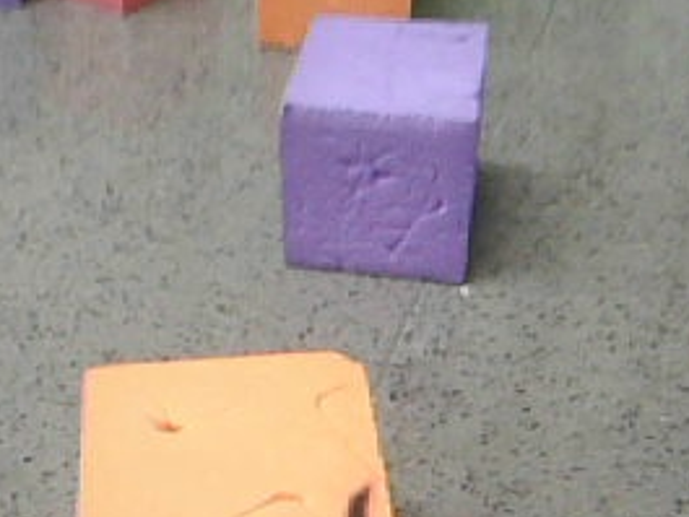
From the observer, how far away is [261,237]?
0.43 m

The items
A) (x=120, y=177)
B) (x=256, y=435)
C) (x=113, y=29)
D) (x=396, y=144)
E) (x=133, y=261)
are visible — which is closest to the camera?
(x=256, y=435)

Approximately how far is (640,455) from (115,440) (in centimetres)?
15.4

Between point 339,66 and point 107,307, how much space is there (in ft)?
0.34

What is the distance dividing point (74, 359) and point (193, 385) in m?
0.11

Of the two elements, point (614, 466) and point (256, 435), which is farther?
point (614, 466)

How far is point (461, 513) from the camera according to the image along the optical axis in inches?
13.08

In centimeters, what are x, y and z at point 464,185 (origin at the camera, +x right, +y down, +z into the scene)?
(3.6, -2.2, 38.8)

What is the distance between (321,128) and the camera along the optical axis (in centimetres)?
38.2

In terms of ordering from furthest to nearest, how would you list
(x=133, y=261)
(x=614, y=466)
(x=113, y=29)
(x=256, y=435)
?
(x=113, y=29), (x=133, y=261), (x=614, y=466), (x=256, y=435)

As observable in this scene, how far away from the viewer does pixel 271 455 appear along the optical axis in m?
0.27

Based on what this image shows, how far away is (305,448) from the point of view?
0.880 feet

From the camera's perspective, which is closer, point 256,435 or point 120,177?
point 256,435

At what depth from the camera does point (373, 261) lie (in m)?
0.41

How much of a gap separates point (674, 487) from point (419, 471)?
0.07 metres

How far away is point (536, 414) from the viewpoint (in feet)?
1.19

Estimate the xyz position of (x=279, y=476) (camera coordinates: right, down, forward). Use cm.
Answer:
(-1.3, 4.5, 26.1)

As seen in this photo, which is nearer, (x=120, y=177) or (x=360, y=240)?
(x=360, y=240)

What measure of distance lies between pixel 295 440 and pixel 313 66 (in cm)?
16.0

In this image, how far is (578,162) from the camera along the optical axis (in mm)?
469

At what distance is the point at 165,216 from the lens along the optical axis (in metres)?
0.44

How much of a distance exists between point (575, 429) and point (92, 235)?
0.17 metres

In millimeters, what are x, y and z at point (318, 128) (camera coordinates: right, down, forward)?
(-8, -38, 382)
